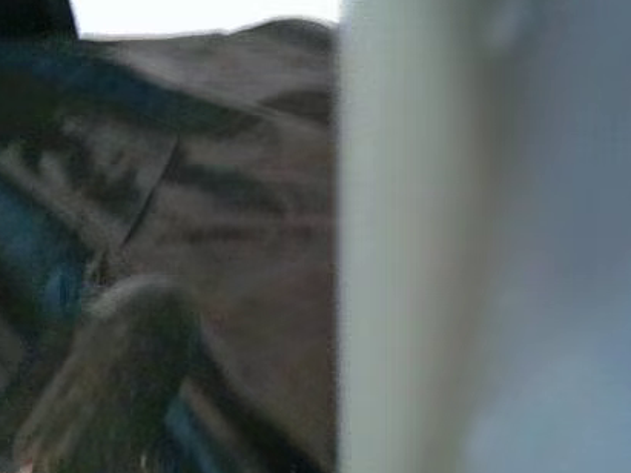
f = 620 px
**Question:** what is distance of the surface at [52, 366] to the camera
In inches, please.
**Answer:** 2.7 inches or so.

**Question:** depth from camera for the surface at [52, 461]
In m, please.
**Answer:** The surface at [52, 461] sits about 0.064 metres away.

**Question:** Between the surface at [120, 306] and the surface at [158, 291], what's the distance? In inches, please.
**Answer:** That's roughly 0.2 inches.

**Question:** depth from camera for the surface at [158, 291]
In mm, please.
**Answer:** 81 millimetres or so.

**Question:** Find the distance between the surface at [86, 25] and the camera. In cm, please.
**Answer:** I'd say 72.2 centimetres.

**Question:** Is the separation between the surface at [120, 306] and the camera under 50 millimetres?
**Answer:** no

